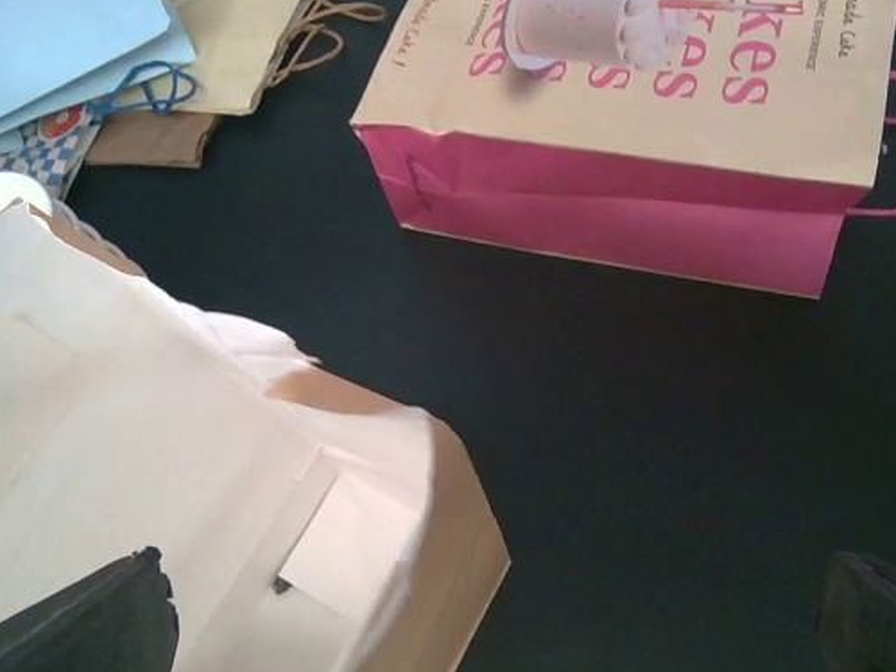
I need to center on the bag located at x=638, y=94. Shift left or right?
Right.
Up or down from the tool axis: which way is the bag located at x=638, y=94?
Up.
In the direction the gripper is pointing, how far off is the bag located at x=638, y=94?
12.3 in.
